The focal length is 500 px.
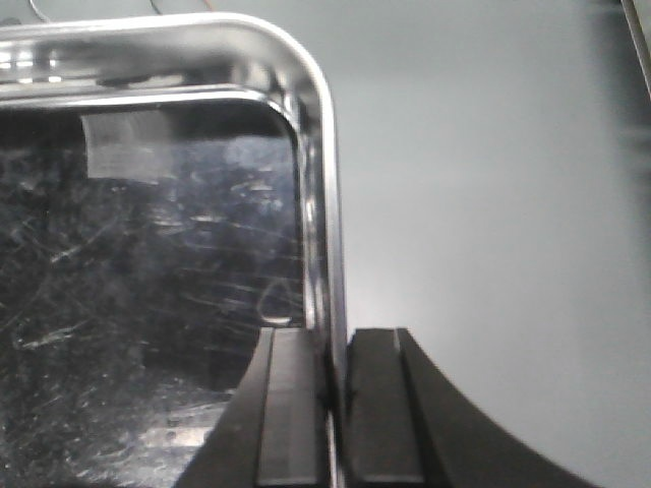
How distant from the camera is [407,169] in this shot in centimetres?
124.4

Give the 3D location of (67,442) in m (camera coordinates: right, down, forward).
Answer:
(-0.080, 0.067, 0.158)

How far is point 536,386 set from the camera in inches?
44.95

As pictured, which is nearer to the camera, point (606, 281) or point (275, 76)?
point (275, 76)

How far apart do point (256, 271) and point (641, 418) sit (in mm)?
906

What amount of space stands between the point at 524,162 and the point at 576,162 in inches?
5.21

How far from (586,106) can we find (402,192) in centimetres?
55.1

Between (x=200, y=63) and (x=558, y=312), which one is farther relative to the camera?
(x=558, y=312)

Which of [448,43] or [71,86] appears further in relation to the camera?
[448,43]

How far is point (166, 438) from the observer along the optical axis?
6.03 inches

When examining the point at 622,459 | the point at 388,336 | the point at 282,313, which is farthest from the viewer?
the point at 622,459

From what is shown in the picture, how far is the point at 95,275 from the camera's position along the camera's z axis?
0.549 ft

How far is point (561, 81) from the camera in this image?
132.8 centimetres

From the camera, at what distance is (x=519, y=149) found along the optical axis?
49.69 inches

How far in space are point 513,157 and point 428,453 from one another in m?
1.284

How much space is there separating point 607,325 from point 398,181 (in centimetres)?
59.3

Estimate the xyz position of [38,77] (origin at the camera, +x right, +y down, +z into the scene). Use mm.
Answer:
(-95, -50, 169)

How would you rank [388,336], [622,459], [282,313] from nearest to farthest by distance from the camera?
[388,336]
[282,313]
[622,459]

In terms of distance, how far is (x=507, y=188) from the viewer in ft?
4.042

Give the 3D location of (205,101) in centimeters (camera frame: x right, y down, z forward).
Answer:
(-4.1, -4.3, 17.4)

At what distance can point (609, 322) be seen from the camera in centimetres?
118.9

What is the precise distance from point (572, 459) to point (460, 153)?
29.47 inches

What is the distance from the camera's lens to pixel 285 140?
173 mm
